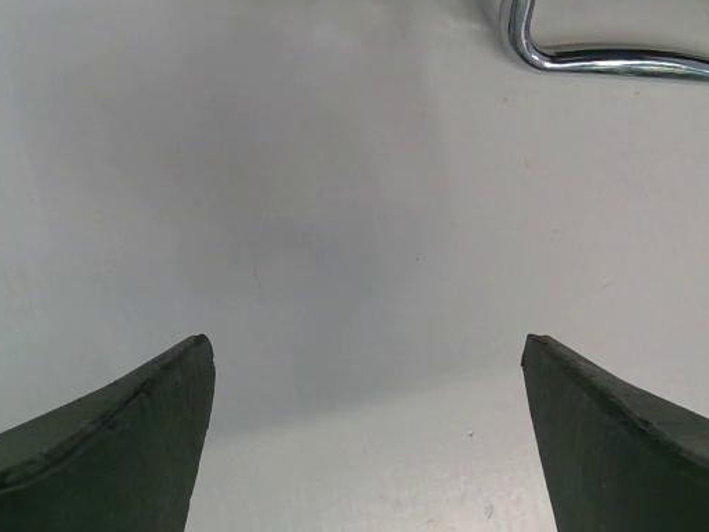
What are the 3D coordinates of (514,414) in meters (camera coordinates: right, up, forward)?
(0.055, -0.051, 0.203)

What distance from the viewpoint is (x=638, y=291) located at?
0.689ft

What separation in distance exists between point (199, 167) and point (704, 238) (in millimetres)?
181

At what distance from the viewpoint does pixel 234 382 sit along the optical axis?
197 millimetres

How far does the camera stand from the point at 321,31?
0.680 feet

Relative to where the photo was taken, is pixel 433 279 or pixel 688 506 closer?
pixel 688 506

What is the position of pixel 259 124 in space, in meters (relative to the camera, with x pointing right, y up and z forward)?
(-0.032, 0.047, 0.203)

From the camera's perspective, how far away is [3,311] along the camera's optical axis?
193 mm

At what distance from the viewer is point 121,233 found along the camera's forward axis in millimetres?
197

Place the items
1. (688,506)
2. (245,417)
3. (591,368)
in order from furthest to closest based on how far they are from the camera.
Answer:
1. (245,417)
2. (591,368)
3. (688,506)

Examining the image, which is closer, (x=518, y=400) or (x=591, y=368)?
(x=591, y=368)

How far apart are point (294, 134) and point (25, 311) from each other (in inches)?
4.09

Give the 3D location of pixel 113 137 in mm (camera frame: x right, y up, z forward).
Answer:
(-79, 42, 199)

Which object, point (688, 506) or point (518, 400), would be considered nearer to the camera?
point (688, 506)

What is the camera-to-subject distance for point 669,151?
0.21 meters

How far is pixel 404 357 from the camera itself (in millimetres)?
202

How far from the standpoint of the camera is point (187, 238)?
19.9 cm

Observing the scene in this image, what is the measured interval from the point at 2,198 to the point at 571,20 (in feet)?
0.67

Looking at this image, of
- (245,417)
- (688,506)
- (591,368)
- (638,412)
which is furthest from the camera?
(245,417)

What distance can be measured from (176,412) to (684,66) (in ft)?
0.68

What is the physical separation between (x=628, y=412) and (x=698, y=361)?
5.67 inches

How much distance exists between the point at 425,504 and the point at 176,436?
109 millimetres

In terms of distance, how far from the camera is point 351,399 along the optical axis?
199 millimetres
